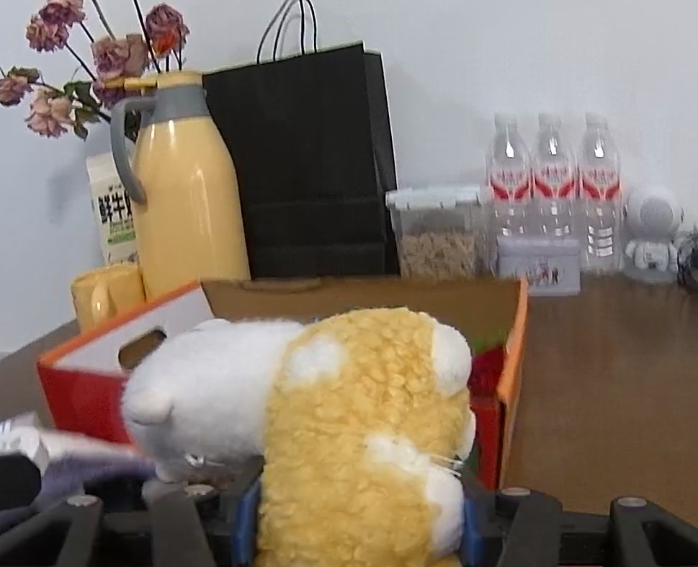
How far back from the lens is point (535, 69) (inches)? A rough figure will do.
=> 27
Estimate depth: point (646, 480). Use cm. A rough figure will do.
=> 26
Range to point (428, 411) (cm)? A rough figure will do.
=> 12
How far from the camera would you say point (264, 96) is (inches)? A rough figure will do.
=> 28
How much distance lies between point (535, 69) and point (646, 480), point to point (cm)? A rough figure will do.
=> 61
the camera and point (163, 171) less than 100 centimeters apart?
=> yes
